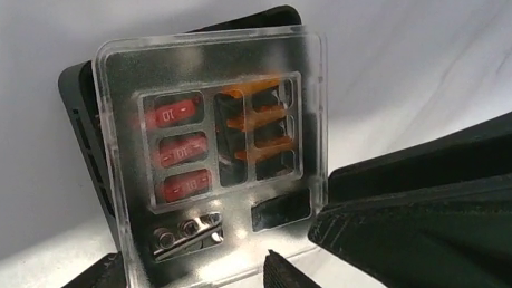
Is my end effector aligned on the tiny red fuse at (176, 113) inside 1 in?
=> no
